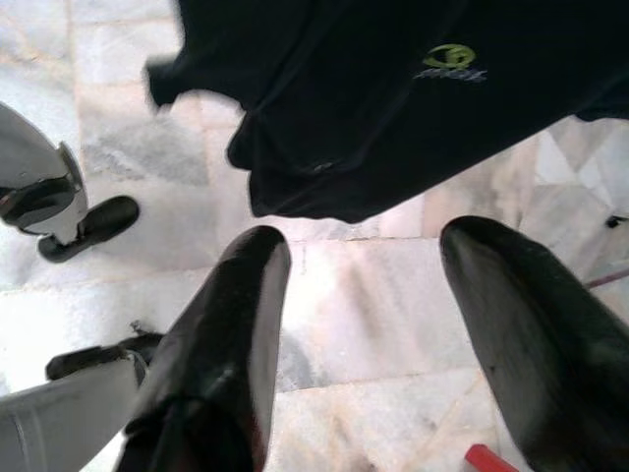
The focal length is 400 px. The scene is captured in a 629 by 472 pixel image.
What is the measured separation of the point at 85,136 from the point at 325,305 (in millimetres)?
597

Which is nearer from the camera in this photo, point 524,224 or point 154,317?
point 154,317

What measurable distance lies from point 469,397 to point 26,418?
2.917 ft

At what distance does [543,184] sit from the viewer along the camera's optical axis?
1.063 metres

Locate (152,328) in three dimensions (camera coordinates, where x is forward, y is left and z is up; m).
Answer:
(0.756, 0.310, -0.185)

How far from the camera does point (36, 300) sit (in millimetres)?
719

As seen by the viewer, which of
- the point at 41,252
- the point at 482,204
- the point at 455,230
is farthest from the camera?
the point at 482,204

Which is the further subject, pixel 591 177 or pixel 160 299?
pixel 591 177

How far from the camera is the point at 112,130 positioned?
0.799 meters

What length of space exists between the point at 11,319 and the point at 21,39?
54.8cm

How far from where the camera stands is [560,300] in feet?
0.203

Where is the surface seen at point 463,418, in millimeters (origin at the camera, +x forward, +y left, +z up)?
(899, -336, -424)

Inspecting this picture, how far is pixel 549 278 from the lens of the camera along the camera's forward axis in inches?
2.56

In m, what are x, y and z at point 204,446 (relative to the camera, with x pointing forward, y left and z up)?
(0.071, 0.020, -0.038)

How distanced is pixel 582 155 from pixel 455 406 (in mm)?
783

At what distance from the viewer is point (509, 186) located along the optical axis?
103.3 centimetres

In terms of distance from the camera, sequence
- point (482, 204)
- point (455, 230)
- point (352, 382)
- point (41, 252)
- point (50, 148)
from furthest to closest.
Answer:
point (482, 204), point (352, 382), point (41, 252), point (50, 148), point (455, 230)

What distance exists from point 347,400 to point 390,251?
0.338m

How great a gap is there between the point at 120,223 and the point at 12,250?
0.631 ft

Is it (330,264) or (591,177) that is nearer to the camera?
(330,264)

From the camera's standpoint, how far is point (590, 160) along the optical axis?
44.26 inches

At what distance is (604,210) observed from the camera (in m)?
1.106

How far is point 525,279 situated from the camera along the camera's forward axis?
0.068 meters
